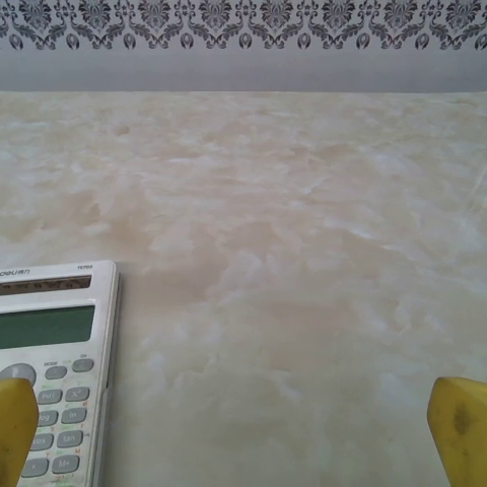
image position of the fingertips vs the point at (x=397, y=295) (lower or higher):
Lower
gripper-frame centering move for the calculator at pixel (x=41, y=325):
Left: 9.5 cm and down: 4.8 cm
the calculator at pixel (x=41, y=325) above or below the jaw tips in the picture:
Above
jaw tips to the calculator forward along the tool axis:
9.2 cm
